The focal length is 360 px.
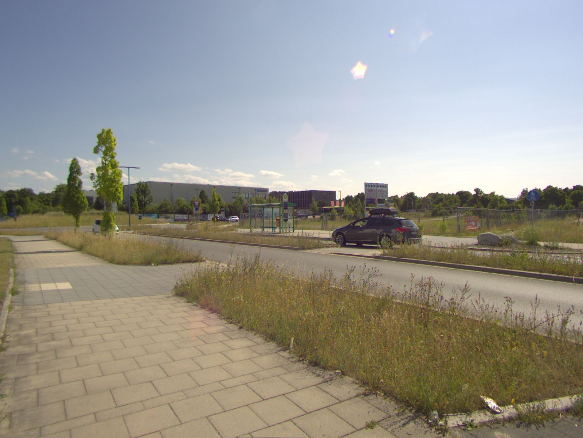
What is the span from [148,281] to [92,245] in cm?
866

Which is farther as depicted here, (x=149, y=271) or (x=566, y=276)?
(x=149, y=271)

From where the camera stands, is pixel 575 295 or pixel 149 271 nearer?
pixel 575 295

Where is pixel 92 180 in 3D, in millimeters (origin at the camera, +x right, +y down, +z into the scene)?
(-10412, -1936, 18196)

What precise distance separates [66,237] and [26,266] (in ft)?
41.7

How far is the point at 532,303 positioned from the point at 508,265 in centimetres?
345

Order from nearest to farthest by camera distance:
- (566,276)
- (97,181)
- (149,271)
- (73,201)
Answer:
(566,276) < (149,271) < (97,181) < (73,201)

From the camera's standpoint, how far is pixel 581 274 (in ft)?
27.2

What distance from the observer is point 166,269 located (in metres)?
10.3

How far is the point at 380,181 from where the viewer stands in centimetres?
2336

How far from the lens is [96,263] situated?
1136 cm

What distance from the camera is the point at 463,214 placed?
26.4m

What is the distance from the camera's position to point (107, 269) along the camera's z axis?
33.4 ft

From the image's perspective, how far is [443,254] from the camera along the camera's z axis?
11768 millimetres

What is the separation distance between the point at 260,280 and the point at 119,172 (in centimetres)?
1456

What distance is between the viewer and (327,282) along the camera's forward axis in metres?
6.78

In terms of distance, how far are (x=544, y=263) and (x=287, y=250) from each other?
8616 millimetres

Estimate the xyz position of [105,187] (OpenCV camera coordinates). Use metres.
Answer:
(-9.74, -1.58, 18.33)

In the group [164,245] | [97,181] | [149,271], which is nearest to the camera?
[149,271]

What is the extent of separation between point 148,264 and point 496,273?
9911 mm

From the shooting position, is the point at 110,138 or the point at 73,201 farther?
the point at 73,201

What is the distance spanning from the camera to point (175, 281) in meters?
7.46

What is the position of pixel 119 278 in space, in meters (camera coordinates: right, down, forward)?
(-4.33, 1.43, 8.78)
